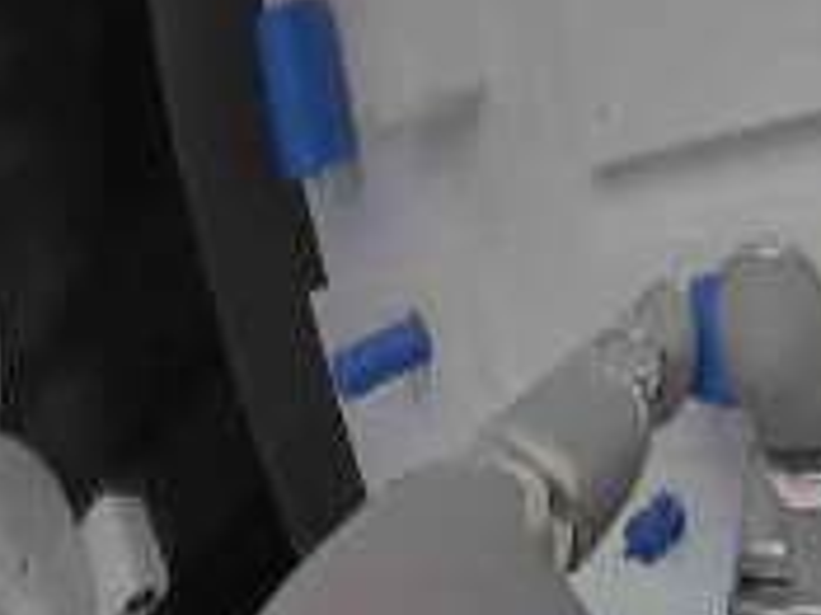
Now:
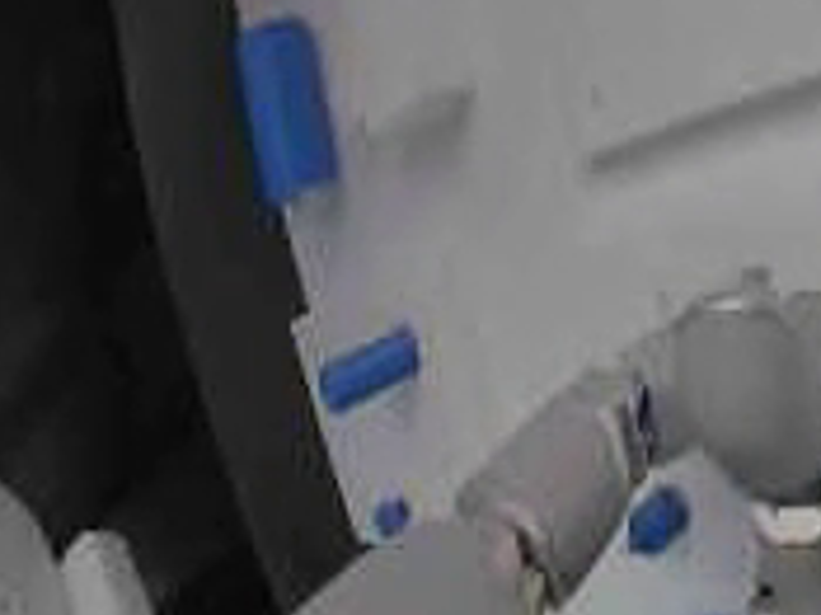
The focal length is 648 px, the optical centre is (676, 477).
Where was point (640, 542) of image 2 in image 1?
[637, 546]
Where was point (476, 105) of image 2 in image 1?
[487, 105]
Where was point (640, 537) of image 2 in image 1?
[637, 541]
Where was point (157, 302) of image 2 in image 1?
[181, 261]
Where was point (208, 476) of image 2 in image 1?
[229, 432]
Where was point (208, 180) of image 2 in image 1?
[232, 148]
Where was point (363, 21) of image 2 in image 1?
[378, 14]
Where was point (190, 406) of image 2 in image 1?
[212, 363]
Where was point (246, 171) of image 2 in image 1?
[268, 143]
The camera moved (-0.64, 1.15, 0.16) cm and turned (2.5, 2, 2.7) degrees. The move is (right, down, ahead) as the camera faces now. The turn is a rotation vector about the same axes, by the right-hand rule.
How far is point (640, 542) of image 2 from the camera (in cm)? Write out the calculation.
Match in image 1: (637, 546)
Lens distortion: too large to triangulate
Depth by eye: about 18.8 cm
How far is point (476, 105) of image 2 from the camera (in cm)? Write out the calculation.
Match in image 1: (487, 105)
Lens distortion: too large to triangulate
Depth by eye: about 18.9 cm
